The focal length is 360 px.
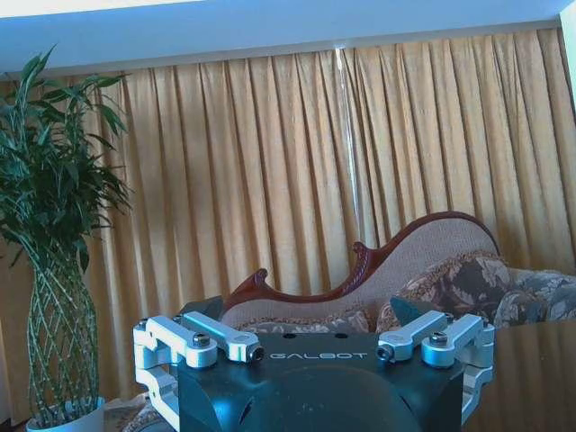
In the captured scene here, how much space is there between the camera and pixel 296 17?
199.1 cm

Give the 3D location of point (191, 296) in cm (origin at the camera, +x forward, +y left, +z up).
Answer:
(245.4, 67.9, -52.7)

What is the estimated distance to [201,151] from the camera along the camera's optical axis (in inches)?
99.05

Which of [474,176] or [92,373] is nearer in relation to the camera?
[92,373]

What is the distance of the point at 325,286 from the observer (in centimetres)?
253.3

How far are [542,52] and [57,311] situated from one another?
3657 millimetres

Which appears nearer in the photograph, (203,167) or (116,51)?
(116,51)

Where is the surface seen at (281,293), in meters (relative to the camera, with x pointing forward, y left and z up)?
(1.991, 0.045, -0.411)

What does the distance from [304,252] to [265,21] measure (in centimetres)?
147.7

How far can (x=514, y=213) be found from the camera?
262.2 cm

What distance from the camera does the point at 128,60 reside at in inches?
89.38

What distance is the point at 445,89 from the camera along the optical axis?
265.0 cm

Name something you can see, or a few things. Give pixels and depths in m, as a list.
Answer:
- gold curtain (297, 172): 2.540 m
- bamboo plant (54, 234): 1.737 m
- sofa (405, 271): 1.941 m

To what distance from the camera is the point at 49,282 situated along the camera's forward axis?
1.73 meters

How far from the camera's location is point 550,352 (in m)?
0.66

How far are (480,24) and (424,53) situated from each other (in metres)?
0.41

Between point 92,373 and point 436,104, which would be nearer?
point 92,373

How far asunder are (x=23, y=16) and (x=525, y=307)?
262.4cm
